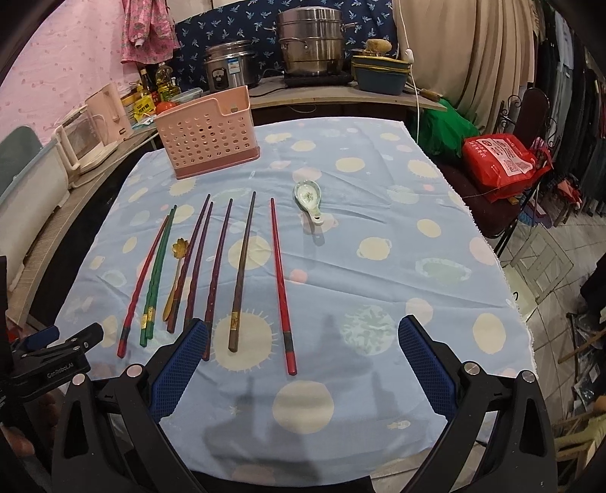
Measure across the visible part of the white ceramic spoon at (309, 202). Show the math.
Real size ≈ 3.3 cm
Endpoints: (296, 204), (320, 202)
Size in pixels = √((320 - 296)² + (204 - 202)²) = 24 px
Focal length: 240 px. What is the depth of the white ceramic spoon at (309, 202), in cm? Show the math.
Distance from the camera = focal length · real size / size in pixels = 240 · 3.3 / 24 = 33.0 cm
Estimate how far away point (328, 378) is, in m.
0.180
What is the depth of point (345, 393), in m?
0.170
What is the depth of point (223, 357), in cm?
19.7
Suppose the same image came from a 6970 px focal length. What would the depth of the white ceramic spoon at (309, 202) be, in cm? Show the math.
Distance from the camera = focal length · real size / size in pixels = 6970 · 3.3 / 24 = 958.4 cm
